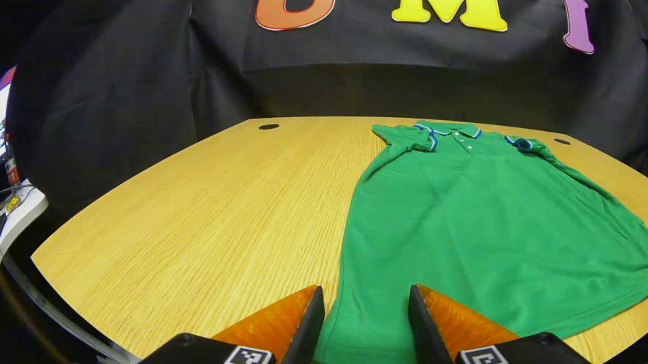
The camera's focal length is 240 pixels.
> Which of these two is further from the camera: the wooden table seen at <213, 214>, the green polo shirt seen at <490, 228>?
The wooden table
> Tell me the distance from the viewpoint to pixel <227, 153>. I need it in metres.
0.433 metres
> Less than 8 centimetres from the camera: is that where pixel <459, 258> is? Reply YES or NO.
NO
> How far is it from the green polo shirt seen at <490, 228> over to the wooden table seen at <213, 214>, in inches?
12.1 inches
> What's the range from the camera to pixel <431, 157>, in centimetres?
34.4 centimetres
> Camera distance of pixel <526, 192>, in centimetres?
22.2 centimetres
